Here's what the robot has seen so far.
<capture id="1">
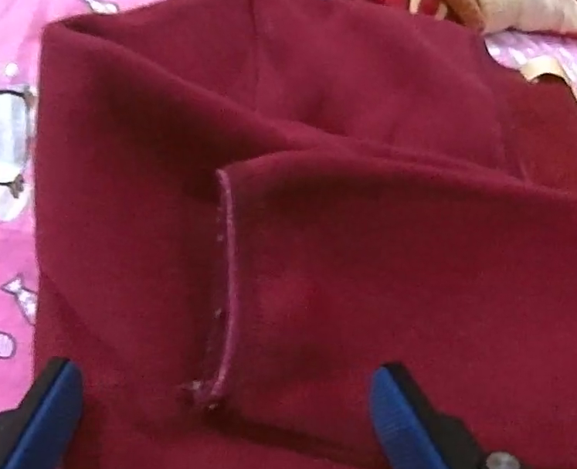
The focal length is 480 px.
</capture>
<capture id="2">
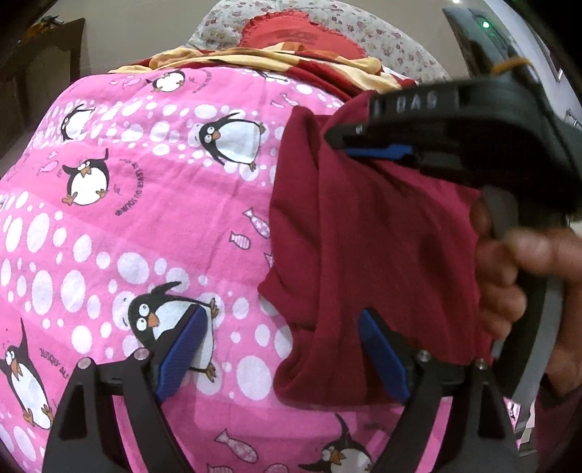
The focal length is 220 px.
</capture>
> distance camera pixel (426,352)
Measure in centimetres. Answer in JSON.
{"answer_cm": 7.0}
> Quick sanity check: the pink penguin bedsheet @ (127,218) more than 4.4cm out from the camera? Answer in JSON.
{"answer": true}
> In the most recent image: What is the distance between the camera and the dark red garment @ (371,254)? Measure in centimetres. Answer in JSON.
{"answer_cm": 12.3}
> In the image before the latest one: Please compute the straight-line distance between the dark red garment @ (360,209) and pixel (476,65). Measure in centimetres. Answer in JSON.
{"answer_cm": 10.4}
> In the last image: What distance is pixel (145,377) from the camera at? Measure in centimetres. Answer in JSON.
{"answer_cm": 5.8}
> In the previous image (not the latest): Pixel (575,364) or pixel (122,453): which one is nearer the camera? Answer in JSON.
{"answer": "pixel (122,453)"}
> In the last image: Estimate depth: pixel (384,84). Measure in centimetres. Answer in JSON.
{"answer_cm": 22.8}
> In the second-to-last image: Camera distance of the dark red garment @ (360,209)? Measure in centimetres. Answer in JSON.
{"answer_cm": 13.5}
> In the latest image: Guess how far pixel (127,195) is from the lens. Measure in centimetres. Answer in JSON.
{"answer_cm": 11.2}
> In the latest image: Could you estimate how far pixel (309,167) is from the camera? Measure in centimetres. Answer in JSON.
{"answer_cm": 13.2}
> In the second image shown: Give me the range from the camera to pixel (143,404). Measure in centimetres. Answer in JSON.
{"answer_cm": 4.6}
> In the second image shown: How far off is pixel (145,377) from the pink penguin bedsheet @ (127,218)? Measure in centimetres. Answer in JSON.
{"answer_cm": 9.0}
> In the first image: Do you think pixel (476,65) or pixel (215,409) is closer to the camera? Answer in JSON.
{"answer": "pixel (215,409)"}
